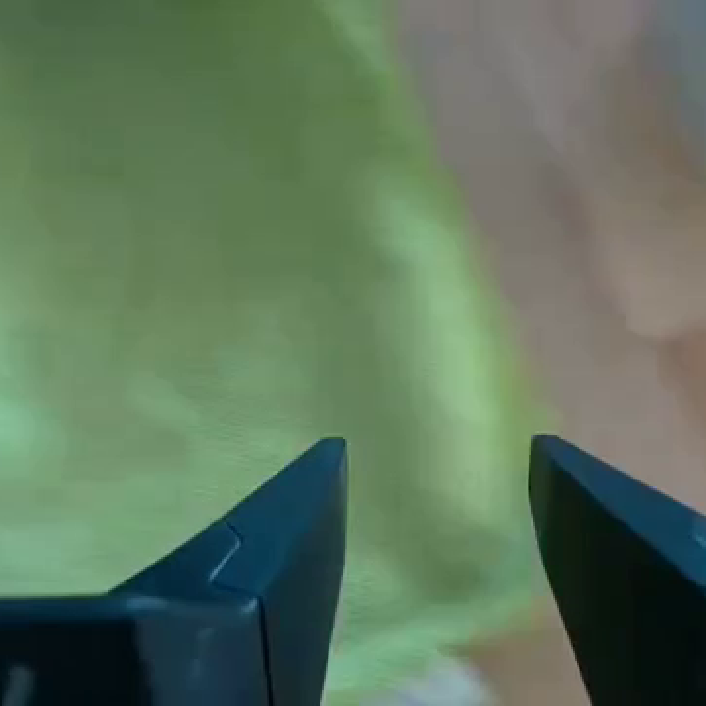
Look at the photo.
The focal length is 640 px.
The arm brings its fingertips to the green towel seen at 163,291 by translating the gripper 68 mm left, 14 mm up and 62 mm forward.
